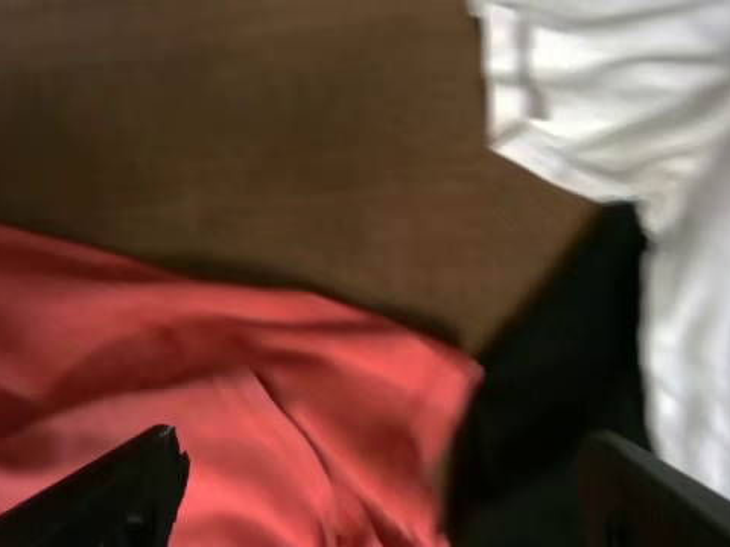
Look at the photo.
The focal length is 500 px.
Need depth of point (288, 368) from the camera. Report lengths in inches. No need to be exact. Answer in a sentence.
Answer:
Seen from the camera, point (288, 368) lies at a depth of 9 in.
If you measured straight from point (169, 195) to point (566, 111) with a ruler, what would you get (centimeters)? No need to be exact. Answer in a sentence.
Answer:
As the crow flies, point (169, 195) to point (566, 111) is 20 cm.
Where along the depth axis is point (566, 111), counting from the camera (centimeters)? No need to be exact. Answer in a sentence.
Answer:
Looking through the camera, point (566, 111) is about 22 cm away.
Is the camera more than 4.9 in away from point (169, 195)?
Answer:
Yes.
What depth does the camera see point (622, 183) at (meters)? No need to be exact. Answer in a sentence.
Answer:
From the lens, point (622, 183) is about 0.21 m away.
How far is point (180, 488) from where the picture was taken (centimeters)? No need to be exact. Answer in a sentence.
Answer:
Measured from the camera, point (180, 488) is 10 cm away.
